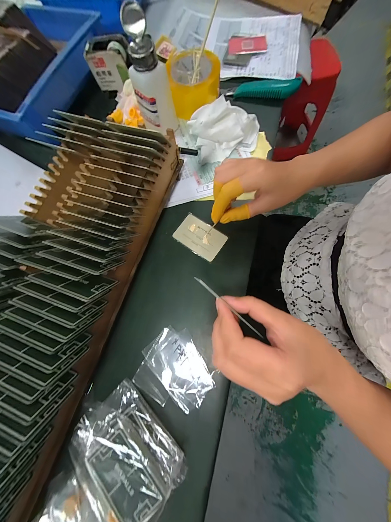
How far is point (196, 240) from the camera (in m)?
0.302
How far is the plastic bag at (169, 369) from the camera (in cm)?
24.9
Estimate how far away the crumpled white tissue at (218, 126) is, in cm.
32.0
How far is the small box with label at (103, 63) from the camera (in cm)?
36.2
